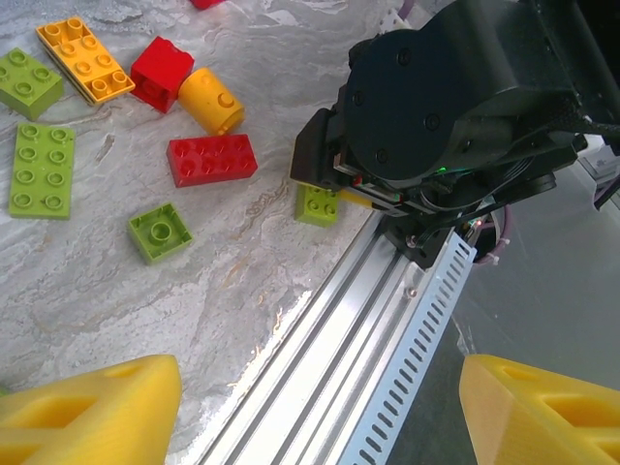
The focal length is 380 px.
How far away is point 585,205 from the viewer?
0.575m

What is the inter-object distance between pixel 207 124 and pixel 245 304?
149 millimetres

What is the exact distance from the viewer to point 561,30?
151 millimetres

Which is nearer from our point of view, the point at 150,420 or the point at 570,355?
the point at 150,420

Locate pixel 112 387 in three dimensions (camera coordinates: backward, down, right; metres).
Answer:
(-0.072, 0.030, -0.039)

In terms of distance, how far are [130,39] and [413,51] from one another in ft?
0.886

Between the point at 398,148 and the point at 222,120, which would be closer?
the point at 398,148

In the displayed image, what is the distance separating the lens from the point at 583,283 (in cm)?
51.6

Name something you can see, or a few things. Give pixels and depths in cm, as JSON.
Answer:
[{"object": "small green brick", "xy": [160, 233], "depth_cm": 26.2}, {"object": "aluminium rail", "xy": [368, 321], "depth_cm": 34.1}, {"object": "red plate", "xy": [211, 160], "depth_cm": 29.3}]

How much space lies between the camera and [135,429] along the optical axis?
0.238 ft

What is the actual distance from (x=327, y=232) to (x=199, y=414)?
7.00 inches

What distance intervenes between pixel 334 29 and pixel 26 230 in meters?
0.363

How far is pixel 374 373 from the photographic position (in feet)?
1.078

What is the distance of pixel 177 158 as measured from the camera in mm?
282

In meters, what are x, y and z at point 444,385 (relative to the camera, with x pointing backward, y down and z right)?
(-0.363, 0.146, 0.125)

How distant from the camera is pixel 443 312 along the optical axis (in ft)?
1.266

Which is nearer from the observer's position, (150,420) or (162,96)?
(150,420)

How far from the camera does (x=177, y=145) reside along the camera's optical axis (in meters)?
0.284
